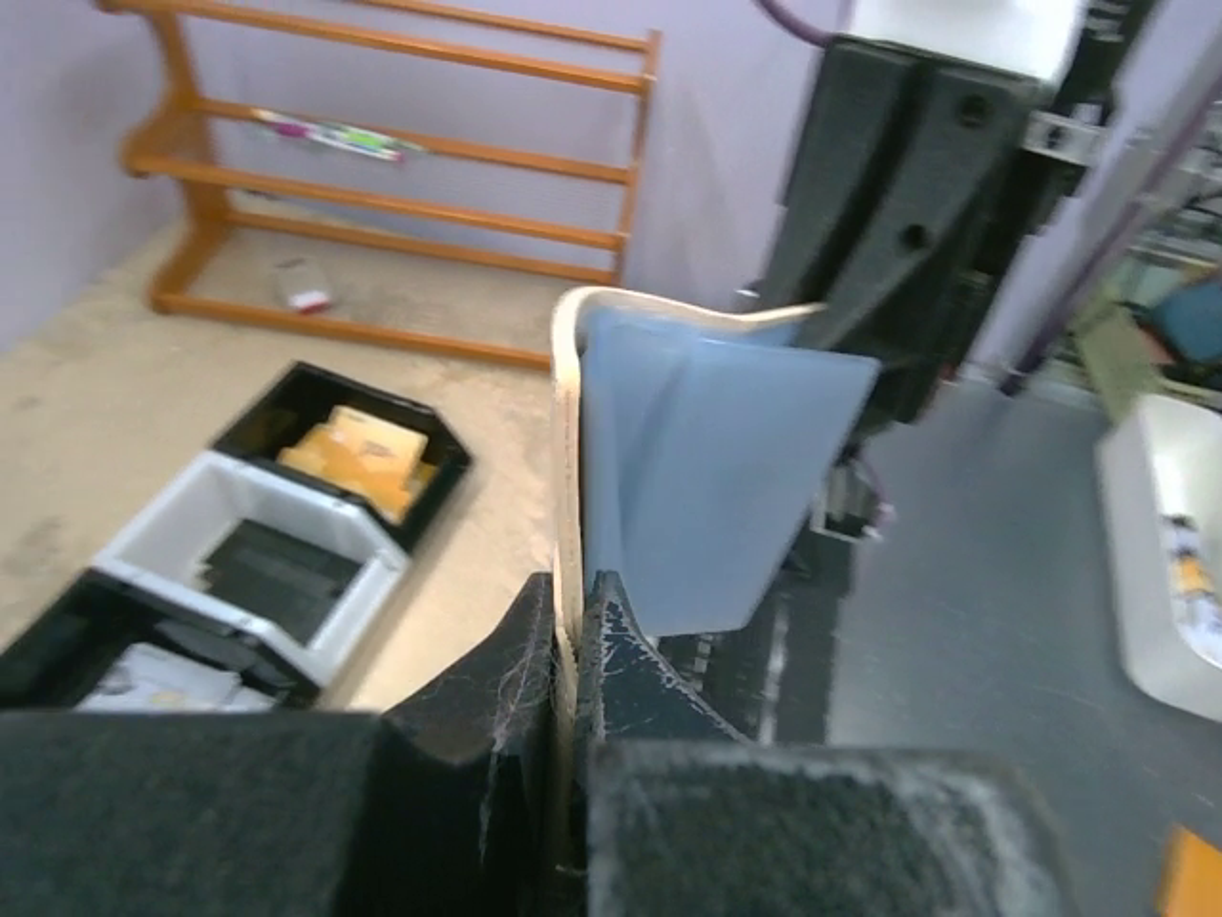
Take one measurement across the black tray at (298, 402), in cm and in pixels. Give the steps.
True span ≈ 18.2 cm
Opposite edges: (262, 396), (447, 495)
Apparent span = √((447 − 262)² + (495 − 396)²) = 210 px
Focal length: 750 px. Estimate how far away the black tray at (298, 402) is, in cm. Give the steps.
Distance = focal length × true span ÷ apparent span = 750 × 18.2 ÷ 210 = 65.0 cm
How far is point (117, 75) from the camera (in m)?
0.778
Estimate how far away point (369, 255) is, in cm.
91.0
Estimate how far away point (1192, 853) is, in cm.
55.8
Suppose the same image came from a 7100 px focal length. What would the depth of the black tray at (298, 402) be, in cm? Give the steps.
Distance = focal length × true span ÷ apparent span = 7100 × 18.2 ÷ 210 = 615.3 cm
